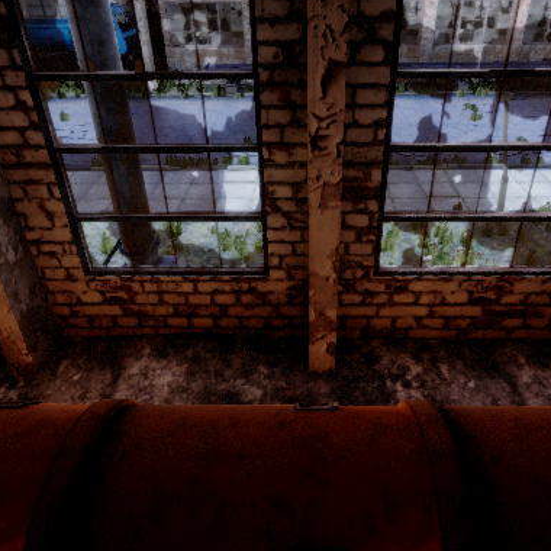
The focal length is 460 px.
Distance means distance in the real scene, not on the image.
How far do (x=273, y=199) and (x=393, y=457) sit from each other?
373 centimetres

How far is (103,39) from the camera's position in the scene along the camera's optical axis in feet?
20.7

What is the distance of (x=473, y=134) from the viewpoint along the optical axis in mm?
16965

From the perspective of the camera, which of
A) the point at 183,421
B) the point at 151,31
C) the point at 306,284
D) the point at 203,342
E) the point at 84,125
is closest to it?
the point at 183,421

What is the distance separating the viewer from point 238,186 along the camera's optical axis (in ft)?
45.8

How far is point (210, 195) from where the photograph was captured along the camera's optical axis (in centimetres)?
1355

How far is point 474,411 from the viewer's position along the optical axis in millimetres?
4443

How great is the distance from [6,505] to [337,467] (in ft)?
8.32

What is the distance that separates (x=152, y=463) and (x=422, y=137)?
15950 millimetres

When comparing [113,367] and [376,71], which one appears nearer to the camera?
[376,71]

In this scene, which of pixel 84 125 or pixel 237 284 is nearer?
pixel 237 284

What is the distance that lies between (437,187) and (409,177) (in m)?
1.01

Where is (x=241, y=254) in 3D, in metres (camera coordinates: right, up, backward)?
(-0.77, 0.53, -10.65)

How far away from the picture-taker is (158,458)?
13.3 ft

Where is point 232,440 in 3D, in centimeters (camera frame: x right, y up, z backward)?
(-35, -136, -415)

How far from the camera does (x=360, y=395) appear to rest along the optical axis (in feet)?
22.9

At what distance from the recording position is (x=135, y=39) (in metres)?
25.2

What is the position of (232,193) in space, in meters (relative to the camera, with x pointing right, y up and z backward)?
(-1.25, 2.47, -13.57)

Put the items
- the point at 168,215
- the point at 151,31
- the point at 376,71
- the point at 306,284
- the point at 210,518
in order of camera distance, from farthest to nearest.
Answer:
the point at 151,31 > the point at 306,284 > the point at 168,215 > the point at 376,71 > the point at 210,518

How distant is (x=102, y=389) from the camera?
729cm

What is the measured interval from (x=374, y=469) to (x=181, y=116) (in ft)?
61.1

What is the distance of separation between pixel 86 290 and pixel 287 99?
14.7 feet

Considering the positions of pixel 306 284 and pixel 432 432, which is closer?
pixel 432 432
